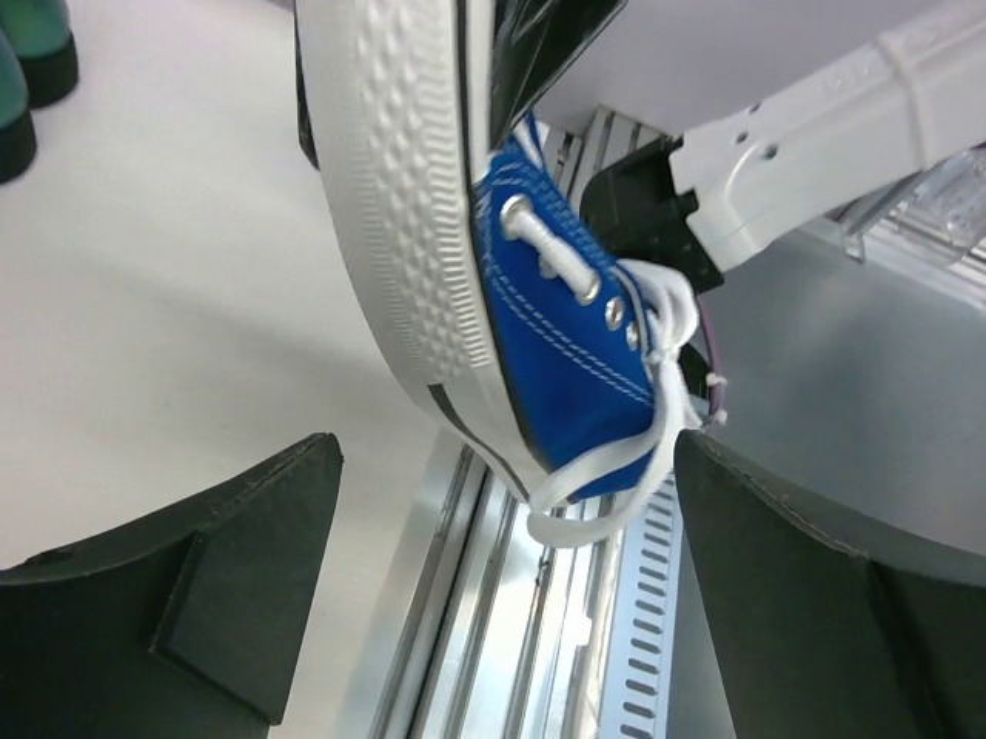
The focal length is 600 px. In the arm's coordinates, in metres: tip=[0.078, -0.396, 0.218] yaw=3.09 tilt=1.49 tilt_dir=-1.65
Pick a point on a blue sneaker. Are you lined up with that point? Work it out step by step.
Blue sneaker: pixel (535, 342)
Spot straight below the gripper: (394, 625)
Error right in the picture ≈ 0.003 m
Error up in the picture ≈ 0.021 m
Picture right, in the arm's axes = (cos(yaw), sin(yaw)) = (cos(3.09), sin(3.09)) = (-0.999, 0.052)
Picture up, in the arm's axes = (-sin(yaw), cos(yaw)) = (-0.052, -0.999)
Move = error right × picture right + error up × picture up = 0.003 × (-0.999, 0.052) + 0.021 × (-0.052, -0.999) = (-0.004, -0.021) m
Target = tip + move = (0.078, -0.396) + (-0.004, -0.021) = (0.074, -0.417) m
Length of the move = √((-0.004)² + (-0.021)²) = 0.021 m
Lined up (within 0.02 m)? 0.021 ≥ 0.02, so no
